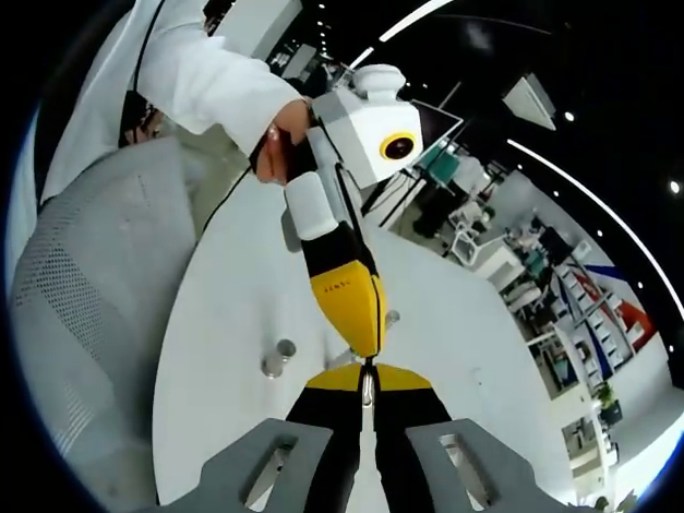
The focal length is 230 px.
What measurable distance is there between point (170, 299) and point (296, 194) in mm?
256

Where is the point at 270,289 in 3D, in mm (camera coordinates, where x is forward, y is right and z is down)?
(324, -105, 48)

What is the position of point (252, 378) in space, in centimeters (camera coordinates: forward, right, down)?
(21.9, -10.2, 13.4)

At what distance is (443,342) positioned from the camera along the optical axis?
44.5cm

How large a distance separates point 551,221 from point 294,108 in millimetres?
5647

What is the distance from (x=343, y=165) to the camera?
0.507 ft

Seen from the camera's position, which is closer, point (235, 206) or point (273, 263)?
point (273, 263)

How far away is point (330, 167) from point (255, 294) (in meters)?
0.24

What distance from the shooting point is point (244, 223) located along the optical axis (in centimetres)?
39.3

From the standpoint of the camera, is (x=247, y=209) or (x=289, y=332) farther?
(x=247, y=209)

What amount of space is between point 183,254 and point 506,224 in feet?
18.37

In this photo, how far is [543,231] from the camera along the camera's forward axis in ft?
8.97

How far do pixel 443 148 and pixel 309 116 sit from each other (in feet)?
6.06

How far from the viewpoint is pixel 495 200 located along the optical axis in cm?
447.6

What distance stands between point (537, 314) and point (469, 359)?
14.304ft

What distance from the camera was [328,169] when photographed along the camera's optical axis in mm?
123

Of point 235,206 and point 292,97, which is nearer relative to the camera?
point 292,97

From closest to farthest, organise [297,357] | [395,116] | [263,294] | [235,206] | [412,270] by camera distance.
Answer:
1. [395,116]
2. [297,357]
3. [263,294]
4. [235,206]
5. [412,270]

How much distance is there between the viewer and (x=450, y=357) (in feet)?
1.37

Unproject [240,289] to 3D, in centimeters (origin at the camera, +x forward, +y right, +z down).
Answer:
(29.6, -14.0, 4.5)

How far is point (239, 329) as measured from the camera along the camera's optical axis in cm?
25.5

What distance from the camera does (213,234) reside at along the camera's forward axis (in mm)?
334

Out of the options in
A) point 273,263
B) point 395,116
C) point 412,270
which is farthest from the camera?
point 412,270
